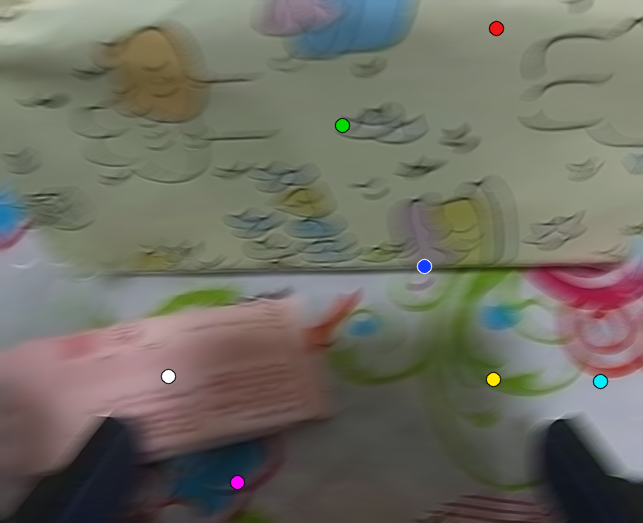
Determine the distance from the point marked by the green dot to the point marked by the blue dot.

About 58 mm apart.

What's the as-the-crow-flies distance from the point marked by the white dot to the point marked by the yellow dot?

Roughly 92 mm in a straight line.

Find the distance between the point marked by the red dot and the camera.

Approximately 90 mm.

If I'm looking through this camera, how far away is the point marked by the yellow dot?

137 mm or so.

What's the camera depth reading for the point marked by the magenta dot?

Somewhere near 123 mm.

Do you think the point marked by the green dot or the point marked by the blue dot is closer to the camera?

It looks like the point marked by the green dot is nearer.

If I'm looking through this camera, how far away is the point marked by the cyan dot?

I'd estimate 134 mm.

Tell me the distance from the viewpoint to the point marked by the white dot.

About 137 mm from the camera.

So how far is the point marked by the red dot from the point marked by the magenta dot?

They're about 122 mm apart.

